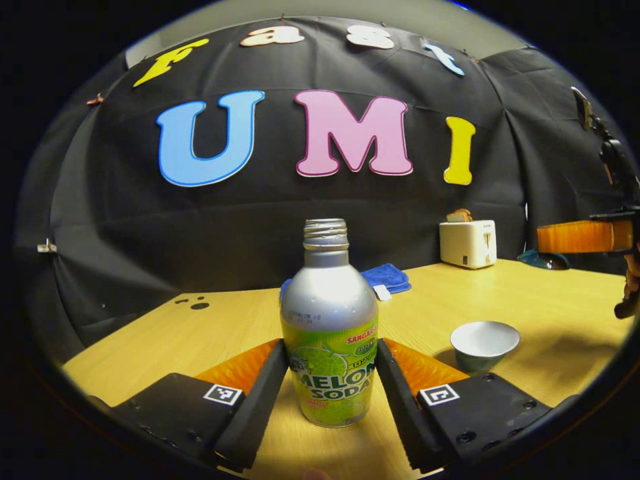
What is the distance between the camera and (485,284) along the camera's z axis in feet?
1.433

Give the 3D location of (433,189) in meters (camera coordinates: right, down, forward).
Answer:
(0.382, -0.201, 0.647)

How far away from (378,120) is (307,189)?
33.1 centimetres

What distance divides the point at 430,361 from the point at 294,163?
55.0cm

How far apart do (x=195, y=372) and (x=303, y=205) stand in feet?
1.595

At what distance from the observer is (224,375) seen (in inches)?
3.17

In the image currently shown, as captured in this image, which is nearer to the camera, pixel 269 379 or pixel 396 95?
pixel 269 379

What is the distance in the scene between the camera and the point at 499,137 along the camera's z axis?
66.8 centimetres

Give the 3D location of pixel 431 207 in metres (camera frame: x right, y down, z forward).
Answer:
(0.375, -0.130, 0.660)

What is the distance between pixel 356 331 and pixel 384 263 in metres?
0.588

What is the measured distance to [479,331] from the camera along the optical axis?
0.178 m

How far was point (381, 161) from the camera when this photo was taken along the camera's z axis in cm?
57.4

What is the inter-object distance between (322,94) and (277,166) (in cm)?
29.0

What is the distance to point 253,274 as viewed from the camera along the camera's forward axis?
570 millimetres

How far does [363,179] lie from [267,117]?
0.340m

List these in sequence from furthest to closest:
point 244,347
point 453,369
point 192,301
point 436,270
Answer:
point 436,270 → point 192,301 → point 244,347 → point 453,369

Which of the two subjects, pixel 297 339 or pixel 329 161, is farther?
pixel 329 161

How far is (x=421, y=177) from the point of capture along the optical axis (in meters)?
0.629

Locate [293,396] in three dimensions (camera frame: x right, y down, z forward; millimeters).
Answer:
(-33, 183, 166)

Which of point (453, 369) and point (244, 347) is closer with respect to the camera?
point (453, 369)

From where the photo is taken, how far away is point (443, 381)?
0.220ft

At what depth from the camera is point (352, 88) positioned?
0.505m

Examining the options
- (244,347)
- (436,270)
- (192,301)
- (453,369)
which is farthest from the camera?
(436,270)
